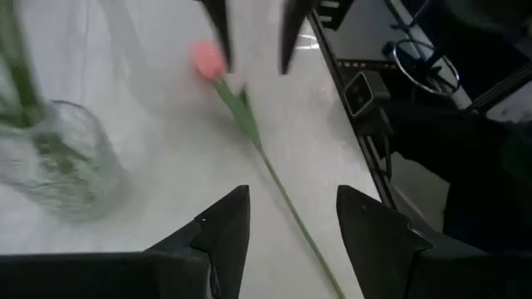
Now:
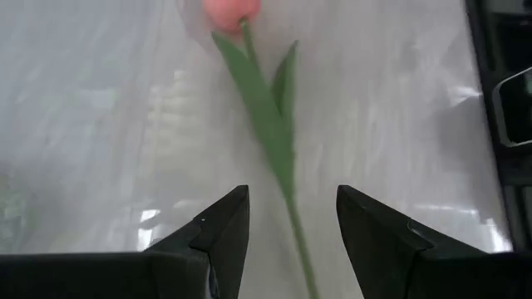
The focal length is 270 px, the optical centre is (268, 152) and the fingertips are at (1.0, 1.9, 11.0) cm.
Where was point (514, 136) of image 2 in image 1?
[354, 112]
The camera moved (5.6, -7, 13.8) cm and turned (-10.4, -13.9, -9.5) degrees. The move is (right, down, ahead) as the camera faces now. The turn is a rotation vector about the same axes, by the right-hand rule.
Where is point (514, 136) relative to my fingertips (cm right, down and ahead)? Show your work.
In image 1: (354, 112)
Lens distortion: too large to triangulate
Depth ≈ 16.2 cm
Right of the camera ≈ 14.9 cm
Down from the camera ≈ -0.9 cm
Offset = (right, down, depth) - fingertips = (14.9, -0.9, 16.2) - (1.0, 1.9, 11.0) = (13.9, -2.8, 5.2) cm
Is that point where the fingertips would close? no
